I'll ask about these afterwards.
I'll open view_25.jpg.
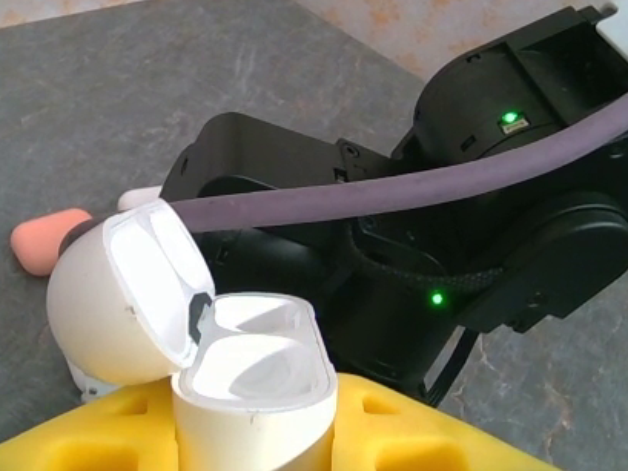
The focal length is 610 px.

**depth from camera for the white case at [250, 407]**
~71 millimetres

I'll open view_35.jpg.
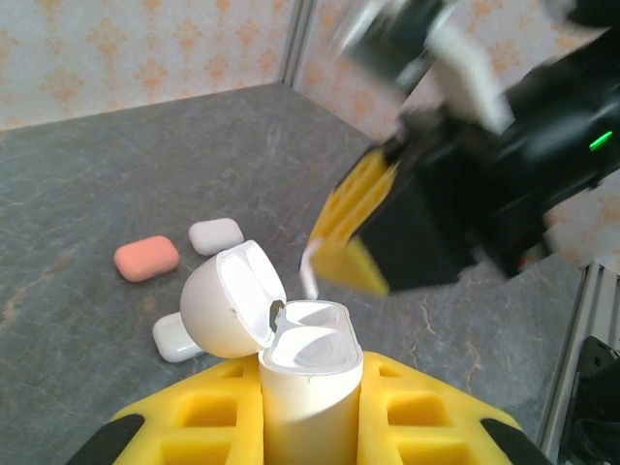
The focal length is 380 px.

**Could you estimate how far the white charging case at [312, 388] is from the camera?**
~68 millimetres

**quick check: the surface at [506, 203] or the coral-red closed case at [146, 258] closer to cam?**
the surface at [506, 203]

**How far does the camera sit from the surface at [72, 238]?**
~401 millimetres

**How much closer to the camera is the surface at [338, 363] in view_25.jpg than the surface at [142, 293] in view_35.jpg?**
137 millimetres

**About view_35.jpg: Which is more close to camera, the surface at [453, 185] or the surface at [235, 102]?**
the surface at [453, 185]

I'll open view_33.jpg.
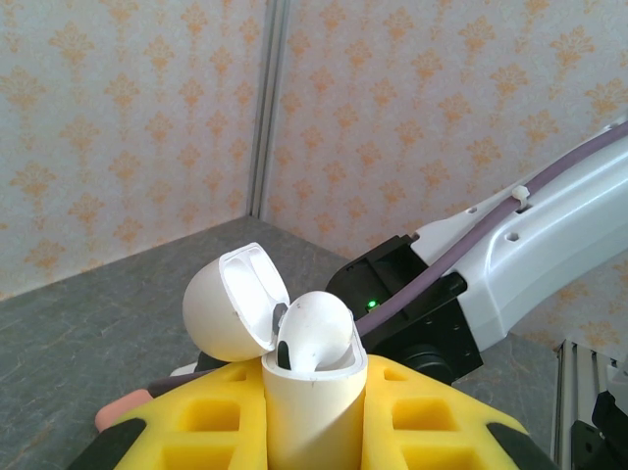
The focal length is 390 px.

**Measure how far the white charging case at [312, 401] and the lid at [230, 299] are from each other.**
~23 millimetres

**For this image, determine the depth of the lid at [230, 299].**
~69 millimetres

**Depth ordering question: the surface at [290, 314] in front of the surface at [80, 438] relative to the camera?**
yes

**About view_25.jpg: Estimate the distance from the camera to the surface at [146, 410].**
~79 millimetres

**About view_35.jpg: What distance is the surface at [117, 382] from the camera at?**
~311 millimetres

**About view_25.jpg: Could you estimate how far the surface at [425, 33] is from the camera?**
~808 millimetres

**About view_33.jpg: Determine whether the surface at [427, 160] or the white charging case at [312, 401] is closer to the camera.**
the white charging case at [312, 401]

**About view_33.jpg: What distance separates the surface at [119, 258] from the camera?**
~721 millimetres

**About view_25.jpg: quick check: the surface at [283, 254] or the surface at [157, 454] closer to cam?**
the surface at [157, 454]

